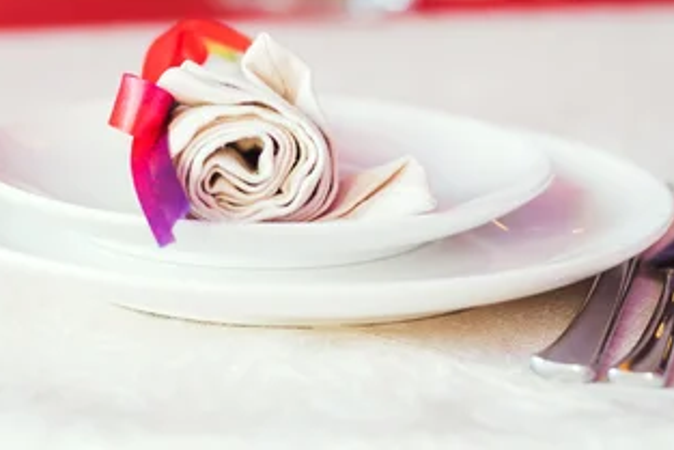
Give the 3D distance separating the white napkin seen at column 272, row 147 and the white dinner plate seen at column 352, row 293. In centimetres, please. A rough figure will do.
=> About 7 centimetres.
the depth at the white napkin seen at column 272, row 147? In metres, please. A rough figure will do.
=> It's about 0.88 metres away.
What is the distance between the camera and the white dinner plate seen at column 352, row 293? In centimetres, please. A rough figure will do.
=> The depth is 83 centimetres.
